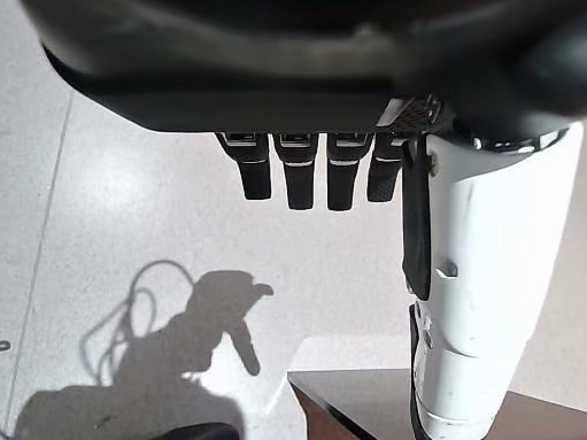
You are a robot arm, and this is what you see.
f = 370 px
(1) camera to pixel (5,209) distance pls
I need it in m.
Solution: Around 0.588 m
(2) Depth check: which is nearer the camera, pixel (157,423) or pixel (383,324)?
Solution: Pixel (157,423)
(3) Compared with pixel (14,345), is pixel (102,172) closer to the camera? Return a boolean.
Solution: False
